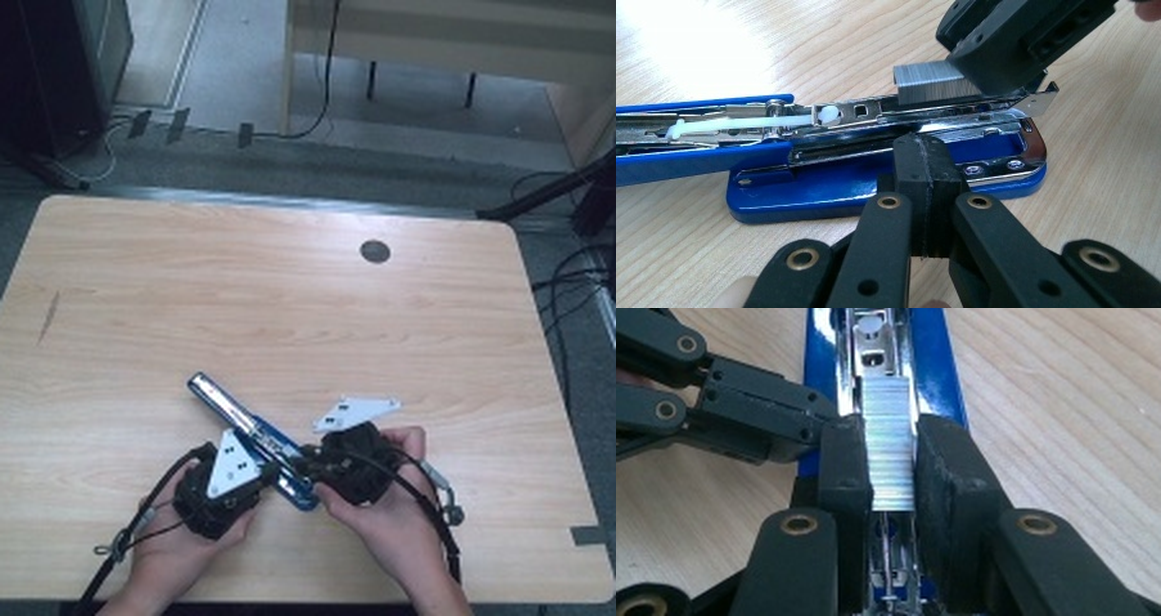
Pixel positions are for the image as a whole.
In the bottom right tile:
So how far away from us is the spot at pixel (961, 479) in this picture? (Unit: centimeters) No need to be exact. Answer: 7
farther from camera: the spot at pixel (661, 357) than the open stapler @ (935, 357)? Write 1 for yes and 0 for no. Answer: 0
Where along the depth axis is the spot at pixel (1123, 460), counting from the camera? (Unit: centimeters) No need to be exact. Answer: 15
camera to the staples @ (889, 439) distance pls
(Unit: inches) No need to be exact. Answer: 4
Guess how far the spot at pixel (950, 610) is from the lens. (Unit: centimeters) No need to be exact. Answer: 8
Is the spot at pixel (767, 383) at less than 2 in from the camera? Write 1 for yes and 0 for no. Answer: 0
